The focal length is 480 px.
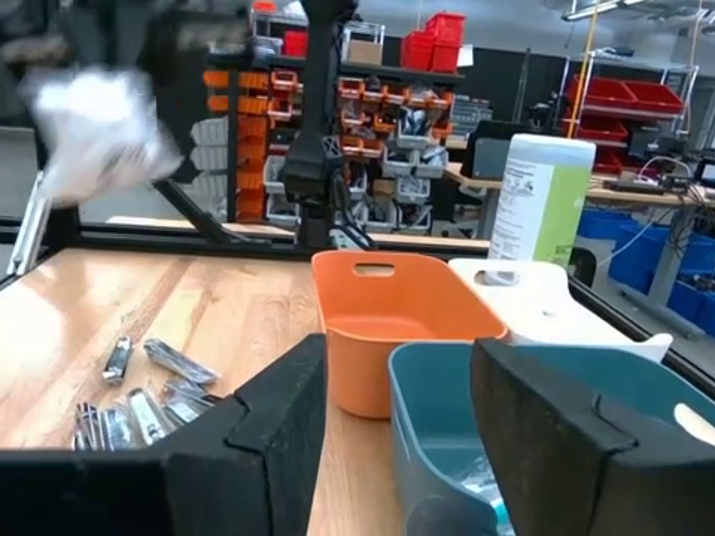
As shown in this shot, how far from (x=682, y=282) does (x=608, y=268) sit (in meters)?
0.561

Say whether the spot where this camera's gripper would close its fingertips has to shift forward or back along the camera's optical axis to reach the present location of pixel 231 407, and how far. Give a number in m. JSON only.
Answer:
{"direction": "back", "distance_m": 0.040}

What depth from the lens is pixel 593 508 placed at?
0.200ft

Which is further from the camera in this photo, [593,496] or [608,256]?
[608,256]

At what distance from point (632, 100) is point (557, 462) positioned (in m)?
3.737

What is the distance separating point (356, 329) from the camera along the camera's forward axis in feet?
1.715

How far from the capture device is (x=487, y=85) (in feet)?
12.747

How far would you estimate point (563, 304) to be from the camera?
1.670 ft

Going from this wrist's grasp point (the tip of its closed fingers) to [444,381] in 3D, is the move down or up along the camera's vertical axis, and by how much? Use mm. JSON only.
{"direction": "down", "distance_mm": 64}

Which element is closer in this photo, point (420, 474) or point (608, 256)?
point (420, 474)

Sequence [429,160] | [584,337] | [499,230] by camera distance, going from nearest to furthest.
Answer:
[584,337], [499,230], [429,160]

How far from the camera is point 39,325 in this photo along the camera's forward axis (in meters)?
0.471

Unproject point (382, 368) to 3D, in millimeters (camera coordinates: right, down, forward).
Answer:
(18, 73, 351)

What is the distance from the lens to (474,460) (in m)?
0.345

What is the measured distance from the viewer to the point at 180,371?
1.360ft

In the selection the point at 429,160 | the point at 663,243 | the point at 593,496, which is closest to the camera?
the point at 593,496

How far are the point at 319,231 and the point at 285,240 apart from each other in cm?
6.9

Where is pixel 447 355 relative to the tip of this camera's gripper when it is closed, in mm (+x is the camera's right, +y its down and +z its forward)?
(56, 43, 237)

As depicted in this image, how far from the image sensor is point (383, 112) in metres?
2.308

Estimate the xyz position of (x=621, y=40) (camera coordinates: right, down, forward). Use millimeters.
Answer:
(2378, -2044, 4349)

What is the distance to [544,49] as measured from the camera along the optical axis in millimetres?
4011

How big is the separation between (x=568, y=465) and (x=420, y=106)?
2343 mm

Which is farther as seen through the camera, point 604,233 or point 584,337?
point 604,233

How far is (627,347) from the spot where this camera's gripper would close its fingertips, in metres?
0.330

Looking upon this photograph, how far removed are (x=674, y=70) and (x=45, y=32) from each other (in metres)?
5.223

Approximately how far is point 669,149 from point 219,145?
2873mm

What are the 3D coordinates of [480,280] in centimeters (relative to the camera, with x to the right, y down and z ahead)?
(13.8, 1.4, 54.5)
